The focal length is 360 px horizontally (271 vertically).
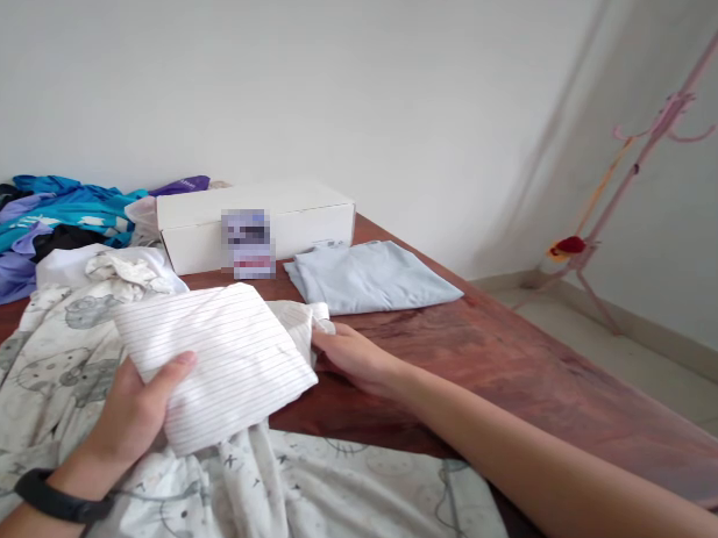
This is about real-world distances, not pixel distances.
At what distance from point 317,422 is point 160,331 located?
0.202 meters

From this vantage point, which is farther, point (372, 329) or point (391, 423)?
point (372, 329)

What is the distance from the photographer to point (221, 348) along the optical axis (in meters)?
0.301

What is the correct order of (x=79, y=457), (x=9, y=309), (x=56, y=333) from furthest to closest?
(x=9, y=309), (x=56, y=333), (x=79, y=457)

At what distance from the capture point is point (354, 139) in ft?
3.695

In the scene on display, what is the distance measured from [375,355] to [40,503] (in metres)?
0.297

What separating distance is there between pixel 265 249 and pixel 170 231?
0.539ft

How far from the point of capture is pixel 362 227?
84.2 cm

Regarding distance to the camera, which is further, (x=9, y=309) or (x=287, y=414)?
(x=9, y=309)

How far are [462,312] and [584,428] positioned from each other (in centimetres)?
19.8

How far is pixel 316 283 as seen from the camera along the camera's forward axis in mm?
550

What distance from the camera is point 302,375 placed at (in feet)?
1.107

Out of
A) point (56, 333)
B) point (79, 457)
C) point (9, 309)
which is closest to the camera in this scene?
point (79, 457)

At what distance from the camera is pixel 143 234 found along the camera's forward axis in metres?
0.652

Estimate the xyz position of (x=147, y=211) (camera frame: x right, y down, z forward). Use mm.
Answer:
(-415, -155, 631)

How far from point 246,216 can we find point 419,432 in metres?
0.434

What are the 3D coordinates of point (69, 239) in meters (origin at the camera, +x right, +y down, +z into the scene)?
(-0.528, -0.074, 0.543)

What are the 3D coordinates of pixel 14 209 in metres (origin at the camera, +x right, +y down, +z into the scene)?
(-0.704, -0.166, 0.573)

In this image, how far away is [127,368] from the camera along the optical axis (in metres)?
0.258

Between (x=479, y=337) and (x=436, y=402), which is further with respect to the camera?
(x=479, y=337)

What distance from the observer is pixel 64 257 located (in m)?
0.488

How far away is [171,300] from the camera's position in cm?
29.1

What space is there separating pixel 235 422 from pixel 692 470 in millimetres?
376
